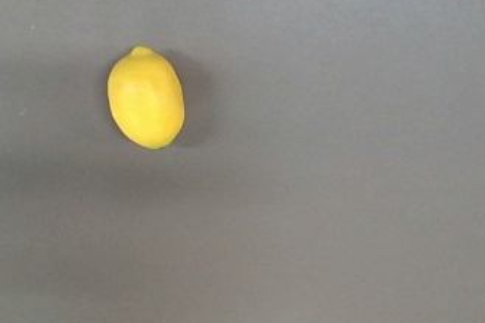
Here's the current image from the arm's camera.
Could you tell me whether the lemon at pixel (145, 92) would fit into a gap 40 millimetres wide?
No
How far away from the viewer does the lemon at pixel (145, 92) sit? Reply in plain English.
The lemon at pixel (145, 92) lies at roughly 48.2 centimetres from the camera.
